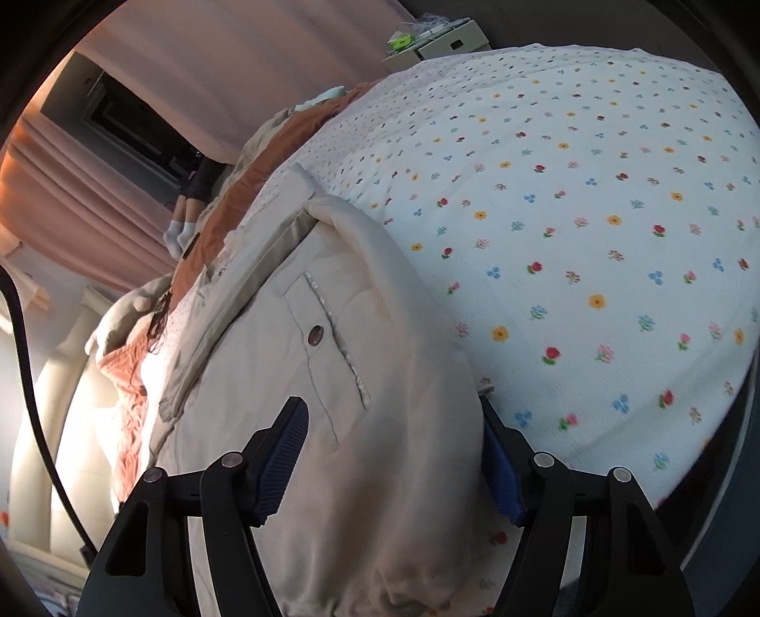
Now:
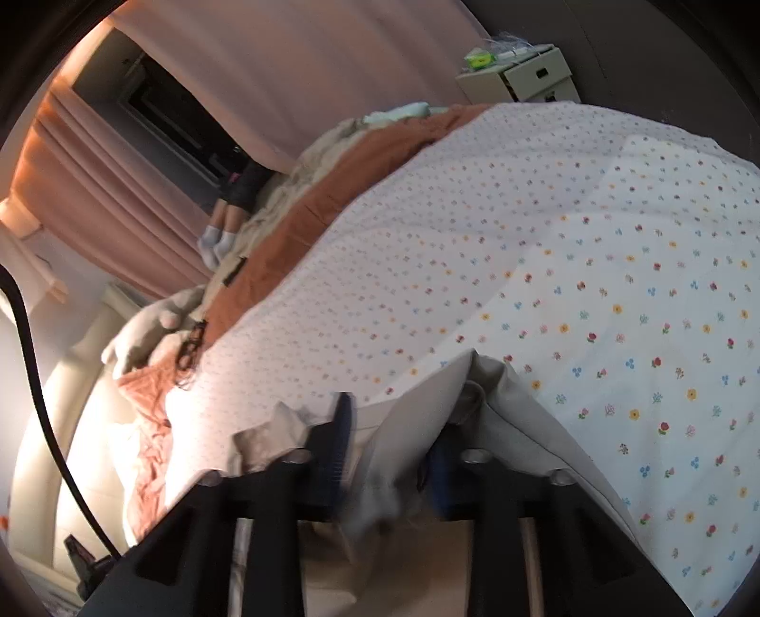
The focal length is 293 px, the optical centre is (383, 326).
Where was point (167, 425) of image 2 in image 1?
[143, 393]
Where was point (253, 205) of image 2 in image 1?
[208, 196]
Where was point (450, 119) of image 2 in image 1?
[353, 95]
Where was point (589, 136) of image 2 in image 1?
[426, 77]
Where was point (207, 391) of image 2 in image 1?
[172, 347]
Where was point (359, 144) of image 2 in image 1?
[283, 127]
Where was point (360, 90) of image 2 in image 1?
[295, 84]
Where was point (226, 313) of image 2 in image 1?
[185, 278]
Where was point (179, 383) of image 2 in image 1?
[151, 349]
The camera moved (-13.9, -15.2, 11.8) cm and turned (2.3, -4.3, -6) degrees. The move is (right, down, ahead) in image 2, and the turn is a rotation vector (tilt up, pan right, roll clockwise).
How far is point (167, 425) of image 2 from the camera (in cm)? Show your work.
Match in image 1: (143, 393)
Lens distortion: too large to triangulate
Depth by eye ≈ 79.5 cm
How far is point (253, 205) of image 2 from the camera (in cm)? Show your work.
Match in image 1: (208, 196)
Lens distortion: too large to triangulate
Depth by eye ≈ 126.4 cm
